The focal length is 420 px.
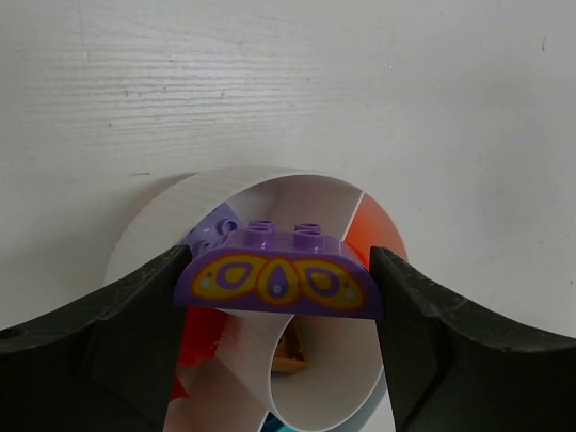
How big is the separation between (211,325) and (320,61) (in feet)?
0.641

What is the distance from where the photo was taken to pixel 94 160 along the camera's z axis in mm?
217

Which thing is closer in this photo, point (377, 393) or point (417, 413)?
point (417, 413)

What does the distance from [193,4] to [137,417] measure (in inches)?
8.44

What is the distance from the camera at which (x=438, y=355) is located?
0.249 ft

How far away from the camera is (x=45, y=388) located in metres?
0.063

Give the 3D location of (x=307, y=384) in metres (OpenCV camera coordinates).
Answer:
(0.009, 0.077, 0.191)

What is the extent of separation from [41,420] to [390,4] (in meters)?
0.334

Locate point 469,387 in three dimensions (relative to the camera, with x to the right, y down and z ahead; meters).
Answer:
(0.028, 0.026, 0.063)

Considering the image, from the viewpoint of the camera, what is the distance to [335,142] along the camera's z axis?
301 mm

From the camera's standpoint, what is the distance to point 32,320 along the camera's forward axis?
0.279ft

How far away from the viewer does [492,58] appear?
1.276 feet

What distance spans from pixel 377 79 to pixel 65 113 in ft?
0.703

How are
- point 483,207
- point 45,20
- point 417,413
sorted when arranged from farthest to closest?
point 483,207
point 45,20
point 417,413

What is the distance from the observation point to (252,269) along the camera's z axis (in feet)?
0.393

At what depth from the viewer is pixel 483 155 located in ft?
1.322

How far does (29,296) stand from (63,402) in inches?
6.69

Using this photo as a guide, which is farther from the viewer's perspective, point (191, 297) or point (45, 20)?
point (45, 20)

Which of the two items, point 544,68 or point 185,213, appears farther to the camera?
point 544,68

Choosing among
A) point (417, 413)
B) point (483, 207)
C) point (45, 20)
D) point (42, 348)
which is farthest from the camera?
point (483, 207)

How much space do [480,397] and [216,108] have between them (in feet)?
0.726

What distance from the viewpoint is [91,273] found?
0.224 metres

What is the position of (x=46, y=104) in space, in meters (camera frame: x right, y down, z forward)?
(-0.117, -0.054, 0.202)
